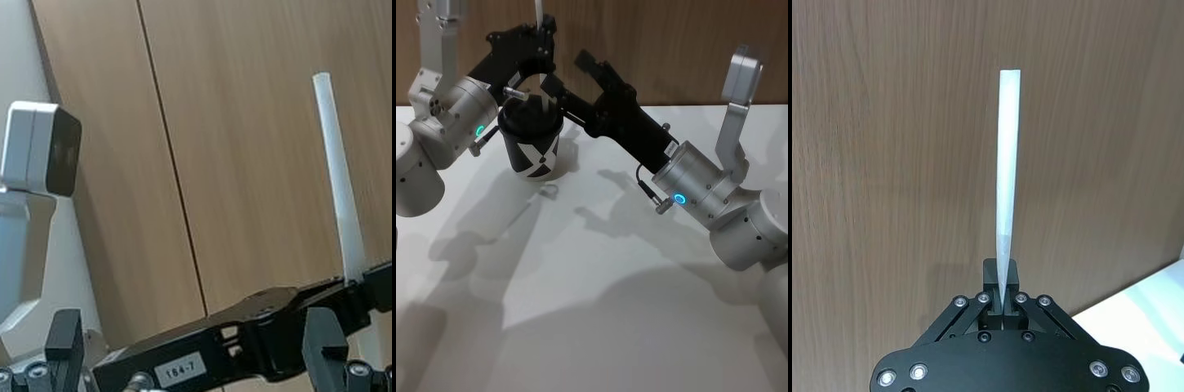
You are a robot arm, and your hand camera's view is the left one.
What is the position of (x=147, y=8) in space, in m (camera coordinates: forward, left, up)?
(0.573, 0.053, 0.198)

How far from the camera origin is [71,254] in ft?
2.81

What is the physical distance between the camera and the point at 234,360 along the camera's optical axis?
0.23m

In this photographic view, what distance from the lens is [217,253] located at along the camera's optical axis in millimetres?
547

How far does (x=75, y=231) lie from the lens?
0.86 m

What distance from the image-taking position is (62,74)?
0.80 meters

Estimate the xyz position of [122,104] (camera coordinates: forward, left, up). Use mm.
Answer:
(661, 91, 112)

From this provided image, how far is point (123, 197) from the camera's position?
27.76 inches

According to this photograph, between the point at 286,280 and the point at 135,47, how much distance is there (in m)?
0.31

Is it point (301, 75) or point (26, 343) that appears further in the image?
point (26, 343)

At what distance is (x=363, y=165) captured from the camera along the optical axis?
1.253ft

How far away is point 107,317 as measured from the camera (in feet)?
2.72

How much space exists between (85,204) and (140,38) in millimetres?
309

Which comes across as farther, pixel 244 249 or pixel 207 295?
pixel 207 295

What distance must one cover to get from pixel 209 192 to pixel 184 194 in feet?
0.15

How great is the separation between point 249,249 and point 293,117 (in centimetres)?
13.6

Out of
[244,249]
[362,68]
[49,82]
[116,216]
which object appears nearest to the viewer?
[362,68]

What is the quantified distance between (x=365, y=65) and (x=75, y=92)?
0.50 metres

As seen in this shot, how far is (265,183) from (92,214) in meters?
0.40

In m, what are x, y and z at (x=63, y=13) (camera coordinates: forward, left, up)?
(0.755, 0.187, 0.258)

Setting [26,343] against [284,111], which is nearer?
[284,111]

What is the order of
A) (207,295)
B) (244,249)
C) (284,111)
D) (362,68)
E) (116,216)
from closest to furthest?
(362,68), (284,111), (244,249), (207,295), (116,216)

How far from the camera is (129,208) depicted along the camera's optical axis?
2.283 feet
